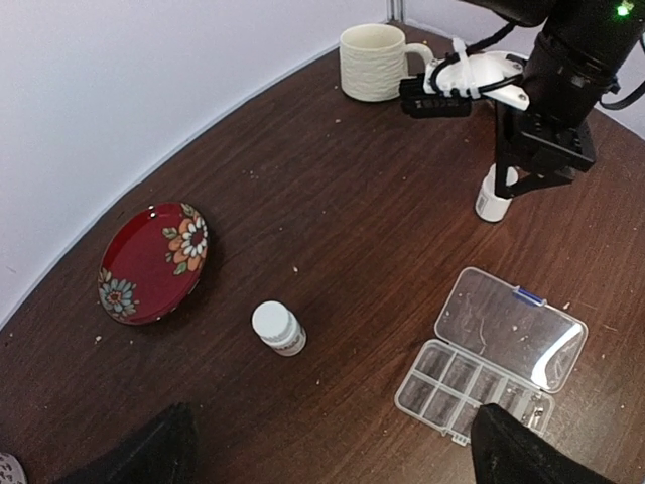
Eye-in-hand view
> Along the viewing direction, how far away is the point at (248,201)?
38.9 cm
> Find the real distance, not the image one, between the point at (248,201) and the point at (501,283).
29.0 cm
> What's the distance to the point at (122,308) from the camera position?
32.8 cm
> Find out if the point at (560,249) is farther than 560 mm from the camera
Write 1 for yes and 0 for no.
0
